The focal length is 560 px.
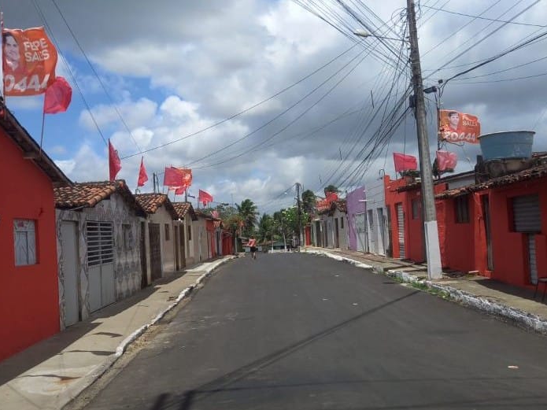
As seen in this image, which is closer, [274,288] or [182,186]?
[274,288]

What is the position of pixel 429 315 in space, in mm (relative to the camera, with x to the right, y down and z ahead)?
(3253, 2301, 11688)

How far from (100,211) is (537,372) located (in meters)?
11.5

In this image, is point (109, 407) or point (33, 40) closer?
point (109, 407)

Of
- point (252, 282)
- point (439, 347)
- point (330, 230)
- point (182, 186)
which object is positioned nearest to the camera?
point (439, 347)

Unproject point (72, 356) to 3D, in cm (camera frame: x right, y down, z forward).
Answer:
(-331, 250, 913)

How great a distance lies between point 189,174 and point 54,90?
2571 cm

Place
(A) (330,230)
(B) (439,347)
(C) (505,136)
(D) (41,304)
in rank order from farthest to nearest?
1. (A) (330,230)
2. (C) (505,136)
3. (D) (41,304)
4. (B) (439,347)

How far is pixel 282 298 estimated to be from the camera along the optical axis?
1525 cm

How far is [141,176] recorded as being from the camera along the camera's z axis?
23590mm

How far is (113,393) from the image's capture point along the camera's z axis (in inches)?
277

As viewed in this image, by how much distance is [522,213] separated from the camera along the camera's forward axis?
572 inches

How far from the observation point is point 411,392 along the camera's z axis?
6116 millimetres

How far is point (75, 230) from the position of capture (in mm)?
13031

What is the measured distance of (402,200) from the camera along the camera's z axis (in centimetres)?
2748

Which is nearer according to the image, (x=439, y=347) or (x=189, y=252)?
(x=439, y=347)

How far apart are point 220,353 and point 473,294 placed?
7.16 meters

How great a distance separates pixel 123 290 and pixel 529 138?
12697 mm

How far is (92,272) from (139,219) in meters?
6.37

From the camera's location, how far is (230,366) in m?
7.88

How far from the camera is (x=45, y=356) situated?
30.0ft

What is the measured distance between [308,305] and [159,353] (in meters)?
5.16

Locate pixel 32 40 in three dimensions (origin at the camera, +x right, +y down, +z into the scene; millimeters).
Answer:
(-3842, -2623, 8853)
